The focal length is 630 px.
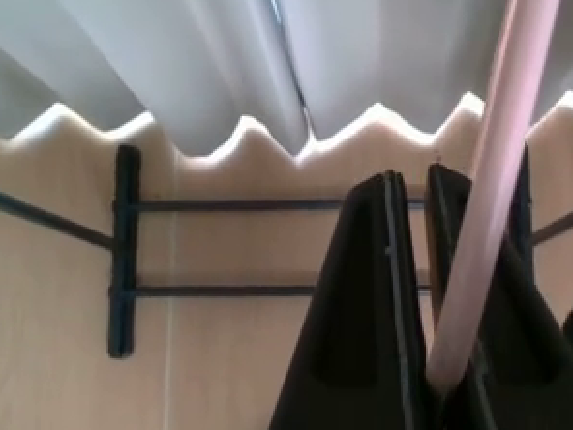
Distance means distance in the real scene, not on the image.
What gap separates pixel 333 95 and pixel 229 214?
33.7cm

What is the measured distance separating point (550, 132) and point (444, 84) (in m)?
0.353

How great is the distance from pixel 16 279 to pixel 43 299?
6.8 centimetres

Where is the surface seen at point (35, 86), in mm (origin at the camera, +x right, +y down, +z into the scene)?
(-441, -229, 1191)

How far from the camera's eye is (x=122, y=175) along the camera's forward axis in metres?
1.285

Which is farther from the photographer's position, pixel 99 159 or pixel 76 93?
pixel 99 159

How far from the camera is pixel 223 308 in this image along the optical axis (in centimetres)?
123.7

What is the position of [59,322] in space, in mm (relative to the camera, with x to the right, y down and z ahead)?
(-429, 205, 1268)

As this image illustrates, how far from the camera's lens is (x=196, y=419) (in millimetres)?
1203

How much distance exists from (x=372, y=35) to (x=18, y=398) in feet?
3.038

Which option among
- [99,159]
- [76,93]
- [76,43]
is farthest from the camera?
[99,159]

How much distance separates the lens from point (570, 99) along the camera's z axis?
1227mm

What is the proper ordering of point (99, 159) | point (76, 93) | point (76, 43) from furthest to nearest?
1. point (99, 159)
2. point (76, 93)
3. point (76, 43)

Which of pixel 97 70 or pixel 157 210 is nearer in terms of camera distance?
pixel 97 70

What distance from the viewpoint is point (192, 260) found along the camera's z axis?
1.261m

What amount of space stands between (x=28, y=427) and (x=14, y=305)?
231 mm

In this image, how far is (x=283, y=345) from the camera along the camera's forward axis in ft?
3.951

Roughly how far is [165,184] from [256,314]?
316mm

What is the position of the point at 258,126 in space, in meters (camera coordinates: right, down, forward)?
(-0.054, -0.178, 1.300)

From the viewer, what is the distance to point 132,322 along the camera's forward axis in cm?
124.4

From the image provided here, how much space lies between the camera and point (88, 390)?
1.235 m

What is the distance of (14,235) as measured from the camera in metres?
1.315

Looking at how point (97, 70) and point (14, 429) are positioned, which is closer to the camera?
point (97, 70)
